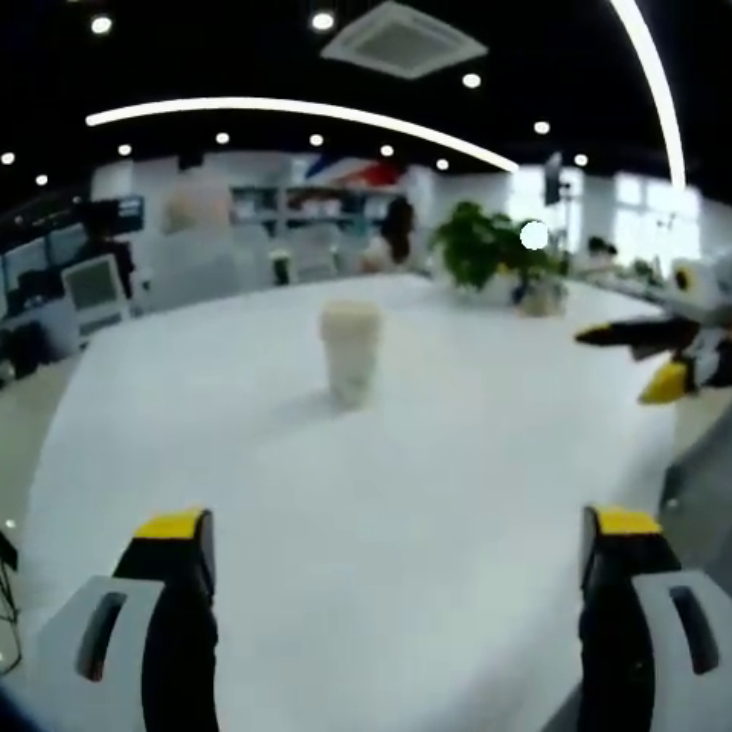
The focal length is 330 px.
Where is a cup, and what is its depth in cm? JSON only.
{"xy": [349, 324], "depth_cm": 33.4}
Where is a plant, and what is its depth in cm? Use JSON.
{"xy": [482, 244], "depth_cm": 76.6}
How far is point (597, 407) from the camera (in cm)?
38.9
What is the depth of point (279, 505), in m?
0.244
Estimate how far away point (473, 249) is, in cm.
80.1
